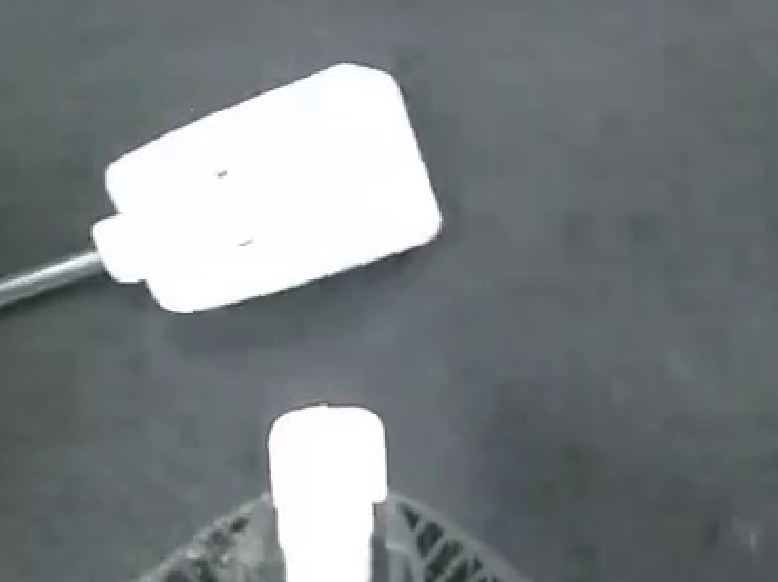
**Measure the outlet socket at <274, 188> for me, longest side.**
2.4 inches

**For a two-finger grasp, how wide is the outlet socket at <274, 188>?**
1.3 inches

